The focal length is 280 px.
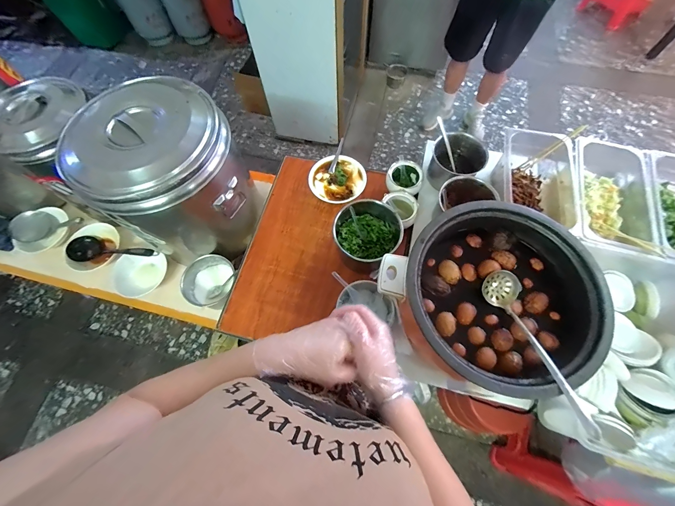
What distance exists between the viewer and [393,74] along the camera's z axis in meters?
2.231

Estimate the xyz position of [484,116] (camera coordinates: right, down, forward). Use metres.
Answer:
(1.005, -0.930, 1.944)

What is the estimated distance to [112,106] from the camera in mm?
672

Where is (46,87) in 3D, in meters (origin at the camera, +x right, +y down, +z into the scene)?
(-0.768, -0.435, 0.750)

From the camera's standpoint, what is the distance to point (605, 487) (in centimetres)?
67.7

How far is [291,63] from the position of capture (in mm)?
1531

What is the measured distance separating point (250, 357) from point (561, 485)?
151.2 centimetres

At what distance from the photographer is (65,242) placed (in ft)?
3.099

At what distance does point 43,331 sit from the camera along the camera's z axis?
1.524 meters

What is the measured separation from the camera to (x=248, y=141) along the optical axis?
1964 millimetres

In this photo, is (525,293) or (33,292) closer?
(525,293)

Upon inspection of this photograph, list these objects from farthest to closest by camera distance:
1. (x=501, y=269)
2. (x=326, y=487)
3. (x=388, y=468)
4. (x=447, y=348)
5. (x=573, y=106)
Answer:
1. (x=573, y=106)
2. (x=501, y=269)
3. (x=447, y=348)
4. (x=388, y=468)
5. (x=326, y=487)

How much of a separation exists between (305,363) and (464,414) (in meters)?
1.235

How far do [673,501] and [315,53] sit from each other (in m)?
2.018

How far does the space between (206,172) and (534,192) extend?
0.893 metres

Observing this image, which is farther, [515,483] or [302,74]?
[302,74]

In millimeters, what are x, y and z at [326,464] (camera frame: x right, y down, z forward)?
(-9, 186, 251)

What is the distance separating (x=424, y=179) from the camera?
0.896 meters

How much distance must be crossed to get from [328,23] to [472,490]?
228.0cm

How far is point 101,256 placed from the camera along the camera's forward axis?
92.8 cm

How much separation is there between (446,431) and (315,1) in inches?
81.30

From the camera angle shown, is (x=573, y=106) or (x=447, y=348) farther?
(x=573, y=106)

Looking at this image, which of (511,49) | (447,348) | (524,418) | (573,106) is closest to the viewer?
(447,348)
